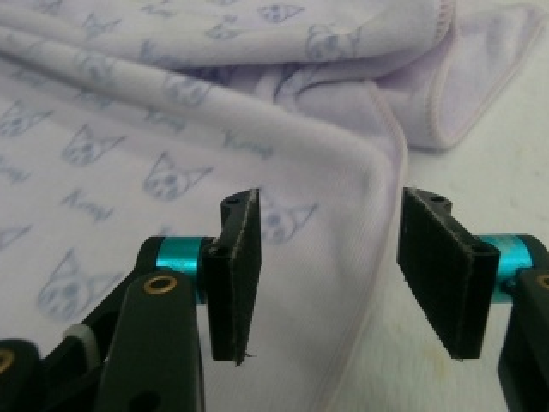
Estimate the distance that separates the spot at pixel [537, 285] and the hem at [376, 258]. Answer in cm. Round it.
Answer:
Approx. 7 centimeters
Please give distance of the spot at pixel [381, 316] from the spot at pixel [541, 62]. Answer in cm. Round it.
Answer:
Approx. 18 centimeters
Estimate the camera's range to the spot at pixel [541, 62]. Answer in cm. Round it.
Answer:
Approx. 20 centimeters
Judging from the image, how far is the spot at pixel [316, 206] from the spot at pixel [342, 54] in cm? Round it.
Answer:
Approx. 7 centimeters
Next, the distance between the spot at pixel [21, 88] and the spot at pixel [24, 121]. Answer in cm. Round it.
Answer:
Approx. 3 centimeters
